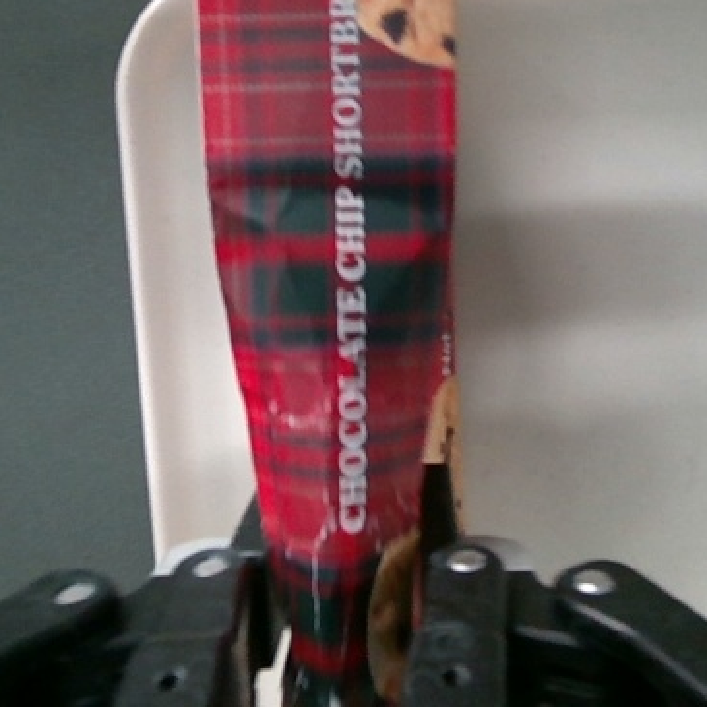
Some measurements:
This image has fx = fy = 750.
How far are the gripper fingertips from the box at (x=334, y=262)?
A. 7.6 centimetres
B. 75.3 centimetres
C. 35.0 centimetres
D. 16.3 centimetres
A. 7.6 centimetres

